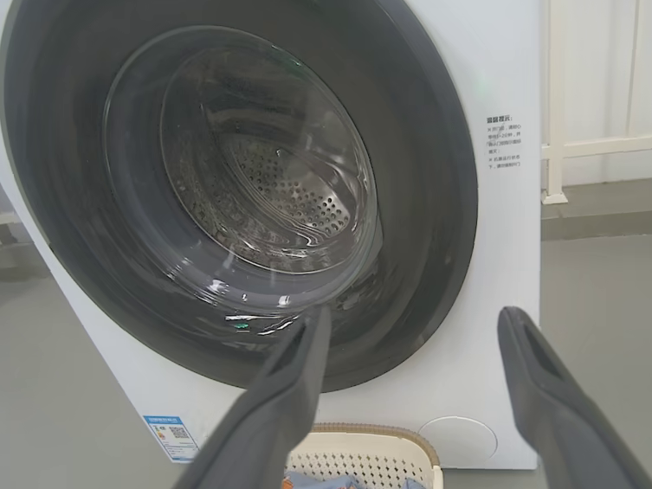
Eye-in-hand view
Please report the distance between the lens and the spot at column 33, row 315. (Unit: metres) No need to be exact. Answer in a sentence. The spot at column 33, row 315 appears at a camera distance of 1.54 metres.
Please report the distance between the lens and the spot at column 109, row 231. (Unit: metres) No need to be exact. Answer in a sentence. The spot at column 109, row 231 appears at a camera distance of 0.53 metres.
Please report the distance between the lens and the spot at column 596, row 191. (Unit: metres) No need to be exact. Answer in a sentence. The spot at column 596, row 191 appears at a camera distance of 1.24 metres.
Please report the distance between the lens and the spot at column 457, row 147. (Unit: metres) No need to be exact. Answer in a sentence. The spot at column 457, row 147 appears at a camera distance of 0.33 metres.
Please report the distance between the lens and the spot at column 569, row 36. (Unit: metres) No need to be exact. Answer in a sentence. The spot at column 569, row 36 appears at a camera distance of 1.11 metres.
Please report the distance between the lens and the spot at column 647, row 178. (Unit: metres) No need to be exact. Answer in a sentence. The spot at column 647, row 178 appears at a camera distance of 1.23 metres.
